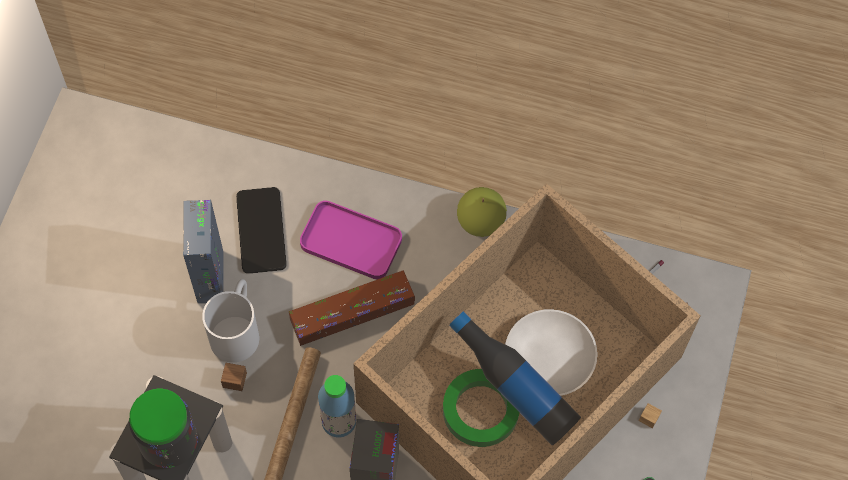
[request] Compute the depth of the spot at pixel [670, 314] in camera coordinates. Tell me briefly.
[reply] Depth: 2.31 meters.
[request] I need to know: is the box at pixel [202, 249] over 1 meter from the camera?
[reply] yes
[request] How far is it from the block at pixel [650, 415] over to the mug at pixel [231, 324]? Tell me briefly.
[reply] It's about 0.65 meters.
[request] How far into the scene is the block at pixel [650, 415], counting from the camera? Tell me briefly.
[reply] 2.36 meters from the camera.
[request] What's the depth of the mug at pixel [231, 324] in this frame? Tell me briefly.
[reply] Somewhere near 2.43 meters.
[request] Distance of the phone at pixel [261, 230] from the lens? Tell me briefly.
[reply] Maybe 2.50 meters.
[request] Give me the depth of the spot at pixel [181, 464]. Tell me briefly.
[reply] I'd estimate 2.19 meters.
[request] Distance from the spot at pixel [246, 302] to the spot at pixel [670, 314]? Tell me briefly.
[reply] About 0.62 meters, straight-line.
